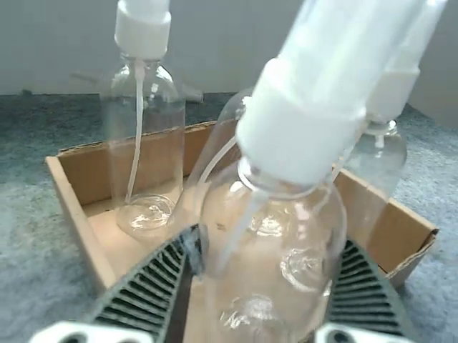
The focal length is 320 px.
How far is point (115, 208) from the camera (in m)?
0.19
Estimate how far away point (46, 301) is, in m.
0.15
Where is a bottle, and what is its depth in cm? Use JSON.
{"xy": [142, 99], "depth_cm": 15.3}
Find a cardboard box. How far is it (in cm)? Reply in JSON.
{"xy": [403, 236], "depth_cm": 17.8}
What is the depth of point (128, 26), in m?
0.14
